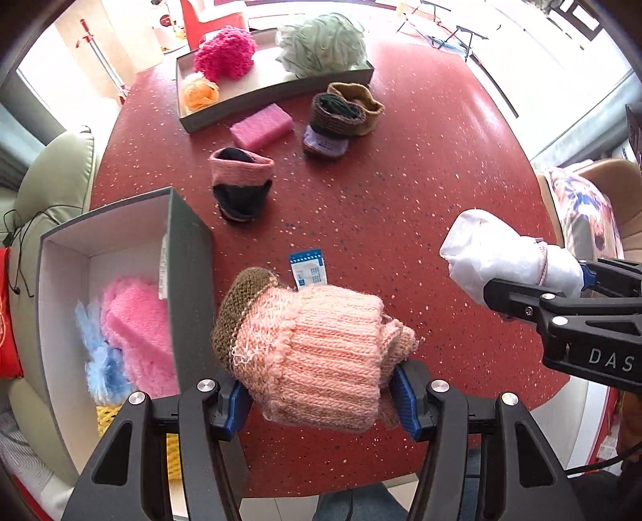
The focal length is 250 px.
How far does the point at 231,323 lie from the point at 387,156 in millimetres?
278

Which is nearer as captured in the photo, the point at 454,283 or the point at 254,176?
the point at 254,176

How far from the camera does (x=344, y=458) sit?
0.699ft

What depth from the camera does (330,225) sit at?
25.4 cm

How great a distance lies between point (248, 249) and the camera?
0.24 metres

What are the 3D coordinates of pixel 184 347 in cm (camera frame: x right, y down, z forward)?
(-9.4, 5.0, 14.3)

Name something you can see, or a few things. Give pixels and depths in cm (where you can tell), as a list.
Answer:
- rolled pink knit sock (313, 352): 7.1 cm
- red table (421, 180): 27.4 cm
- open box (68, 280)

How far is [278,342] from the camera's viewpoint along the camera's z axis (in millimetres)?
73

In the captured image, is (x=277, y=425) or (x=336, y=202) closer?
(x=277, y=425)

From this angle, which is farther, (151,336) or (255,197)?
(255,197)

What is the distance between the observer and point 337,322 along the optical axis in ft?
0.25

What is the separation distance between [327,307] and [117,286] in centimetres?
21.5

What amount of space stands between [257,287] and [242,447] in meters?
0.22

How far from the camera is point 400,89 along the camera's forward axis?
303mm

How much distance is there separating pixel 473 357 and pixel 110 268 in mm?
449

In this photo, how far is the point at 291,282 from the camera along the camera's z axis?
24.0 centimetres

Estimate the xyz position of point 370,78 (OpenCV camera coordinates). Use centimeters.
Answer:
(7.1, -29.5, 28.4)

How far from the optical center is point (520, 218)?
0.28m
